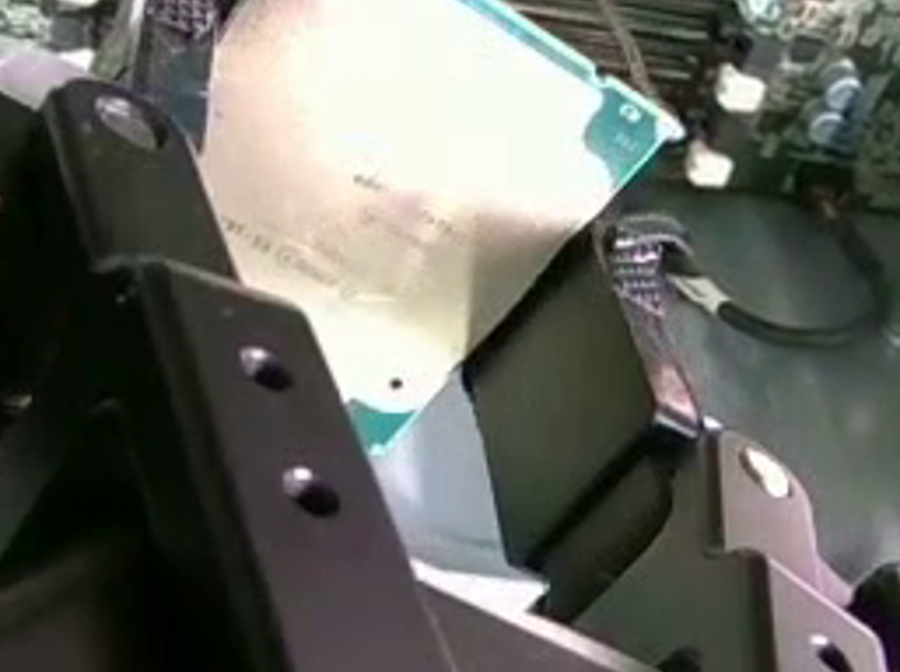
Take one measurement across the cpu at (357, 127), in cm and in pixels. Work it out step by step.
True span ≈ 4.6 cm
Edges: (224, 3), (528, 287)
Apparent span = √((528 − 224)² + (287 − 3)²) = 416 px
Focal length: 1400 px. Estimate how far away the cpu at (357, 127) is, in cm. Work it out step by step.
Depth = focal length × true span ÷ apparent span = 1400 × 4.6 ÷ 416 = 15.5 cm
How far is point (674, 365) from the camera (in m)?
0.14
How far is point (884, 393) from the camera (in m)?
0.30
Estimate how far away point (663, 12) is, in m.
0.31
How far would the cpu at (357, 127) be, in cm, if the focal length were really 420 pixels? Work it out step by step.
Depth = focal length × true span ÷ apparent span = 420 × 4.6 ÷ 416 = 4.6 cm
